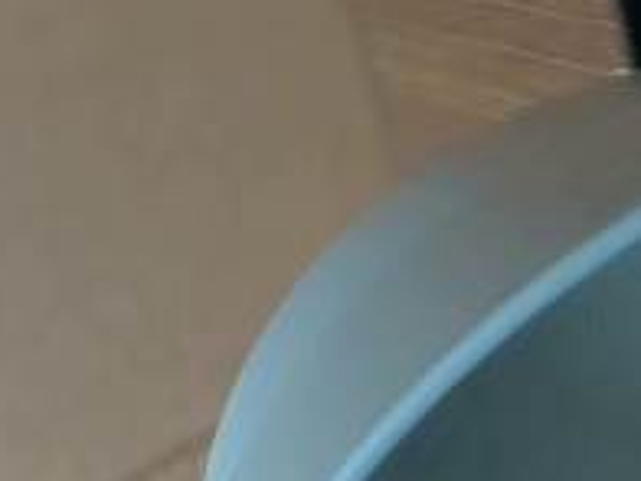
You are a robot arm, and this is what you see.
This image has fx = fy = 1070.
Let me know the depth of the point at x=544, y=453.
130 mm.
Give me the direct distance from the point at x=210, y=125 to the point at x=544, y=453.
268 mm.
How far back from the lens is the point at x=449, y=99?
363 mm.
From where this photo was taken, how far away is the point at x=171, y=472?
416 mm.
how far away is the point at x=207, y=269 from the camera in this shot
397 mm.
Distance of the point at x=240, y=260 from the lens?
403 mm.
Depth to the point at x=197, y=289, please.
398 mm.
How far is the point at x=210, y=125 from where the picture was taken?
381 mm.
